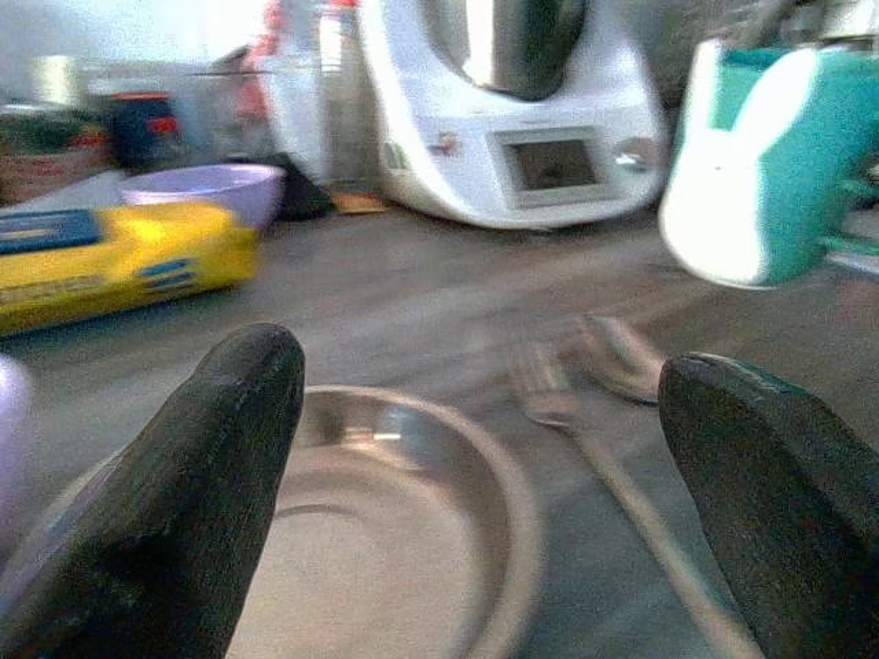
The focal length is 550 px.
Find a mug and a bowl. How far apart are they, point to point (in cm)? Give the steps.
Mug: pixel (779, 131), depth ≈ 20.2 cm
Bowl: pixel (249, 191), depth ≈ 49.4 cm
Gap in the image plane ≈ 30.2 cm
Depth gap = 49.4 − 20.2 = 29.2 cm
Distance = √(gap in the image plane² + depth gap²) = √(30.2² + 29.2²) = 42.0 cm
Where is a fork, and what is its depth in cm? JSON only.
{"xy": [547, 398], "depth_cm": 27.9}
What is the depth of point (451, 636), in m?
0.159
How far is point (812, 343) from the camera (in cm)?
32.6
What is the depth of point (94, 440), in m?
0.253
